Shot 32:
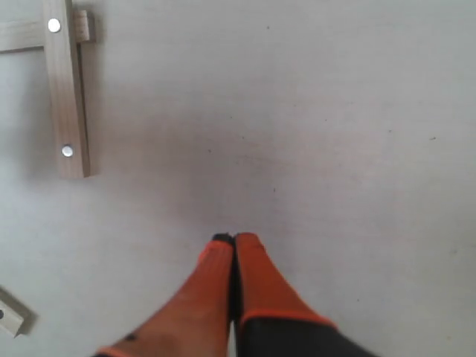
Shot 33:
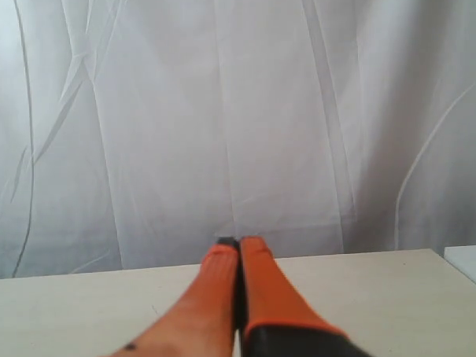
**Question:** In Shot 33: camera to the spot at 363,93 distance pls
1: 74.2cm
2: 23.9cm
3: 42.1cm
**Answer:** 1

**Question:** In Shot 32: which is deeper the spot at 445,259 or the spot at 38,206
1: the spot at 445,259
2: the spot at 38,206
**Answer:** 2

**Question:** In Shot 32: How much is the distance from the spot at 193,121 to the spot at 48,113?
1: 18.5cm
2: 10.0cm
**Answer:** 2

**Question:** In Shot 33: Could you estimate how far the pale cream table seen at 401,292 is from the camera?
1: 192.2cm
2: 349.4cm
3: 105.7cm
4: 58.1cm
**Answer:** 4

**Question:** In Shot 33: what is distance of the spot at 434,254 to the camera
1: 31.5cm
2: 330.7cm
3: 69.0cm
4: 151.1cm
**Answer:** 3

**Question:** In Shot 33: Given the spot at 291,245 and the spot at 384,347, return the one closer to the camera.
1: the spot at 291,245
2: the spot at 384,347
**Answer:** 2

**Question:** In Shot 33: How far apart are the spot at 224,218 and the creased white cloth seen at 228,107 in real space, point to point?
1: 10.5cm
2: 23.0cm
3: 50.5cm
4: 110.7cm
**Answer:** 2

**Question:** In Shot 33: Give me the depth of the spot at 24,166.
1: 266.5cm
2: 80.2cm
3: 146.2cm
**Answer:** 2

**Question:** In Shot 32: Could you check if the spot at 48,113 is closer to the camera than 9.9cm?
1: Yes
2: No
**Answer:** 2

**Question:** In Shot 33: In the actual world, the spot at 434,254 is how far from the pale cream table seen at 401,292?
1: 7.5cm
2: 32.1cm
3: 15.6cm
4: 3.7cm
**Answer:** 3

